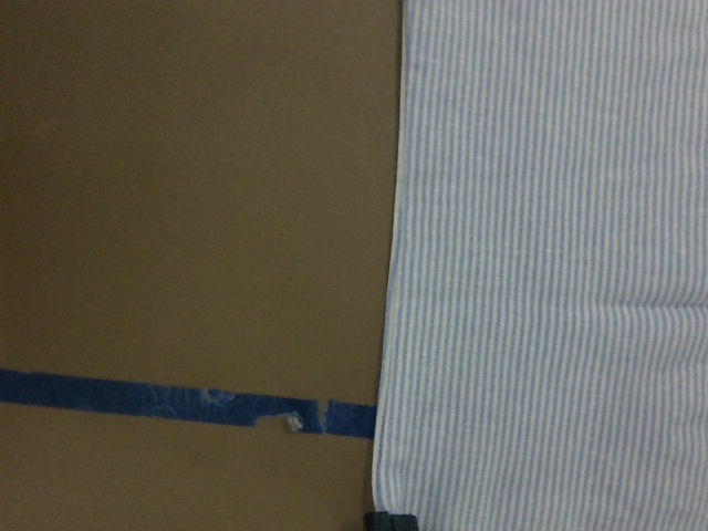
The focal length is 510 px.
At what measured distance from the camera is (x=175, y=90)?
0.501 feet

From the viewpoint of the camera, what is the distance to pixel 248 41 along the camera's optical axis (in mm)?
154

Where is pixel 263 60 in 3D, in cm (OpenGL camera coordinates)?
(-2.7, 6.2, -15.4)

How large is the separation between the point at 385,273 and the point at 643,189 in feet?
0.280

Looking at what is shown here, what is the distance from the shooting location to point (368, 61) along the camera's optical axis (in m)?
0.156

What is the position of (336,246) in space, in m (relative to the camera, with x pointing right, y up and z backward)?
(-0.005, 0.007, -0.156)

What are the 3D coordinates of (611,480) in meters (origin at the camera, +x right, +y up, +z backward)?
(0.081, -0.067, -0.162)

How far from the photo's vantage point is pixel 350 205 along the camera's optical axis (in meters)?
0.156

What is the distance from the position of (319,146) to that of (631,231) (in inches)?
3.96

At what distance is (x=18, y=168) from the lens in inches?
5.92

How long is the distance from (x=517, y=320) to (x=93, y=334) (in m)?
0.128

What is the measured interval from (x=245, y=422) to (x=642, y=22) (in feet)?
0.572

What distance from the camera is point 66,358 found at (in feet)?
0.499

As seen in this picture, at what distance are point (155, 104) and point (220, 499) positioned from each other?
12.0 cm

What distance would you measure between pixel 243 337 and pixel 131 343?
0.033 meters

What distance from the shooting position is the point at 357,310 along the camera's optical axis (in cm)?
15.7

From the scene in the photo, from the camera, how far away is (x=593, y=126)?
160mm

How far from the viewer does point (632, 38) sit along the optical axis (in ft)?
0.526
